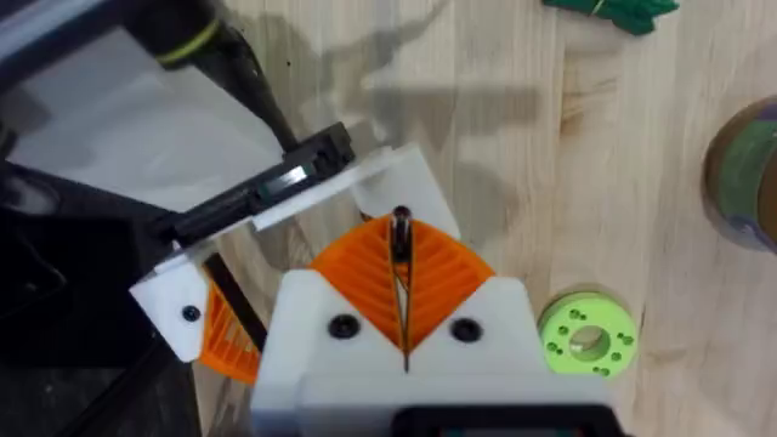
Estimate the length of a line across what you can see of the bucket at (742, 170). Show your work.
Real span ≈ 12.1 cm
Edges: (739, 112), (739, 243)
Span in pixels = 243 − 112 = 131 px
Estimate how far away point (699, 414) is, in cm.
45.1
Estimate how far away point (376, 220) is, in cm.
18.4
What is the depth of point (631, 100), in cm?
38.1
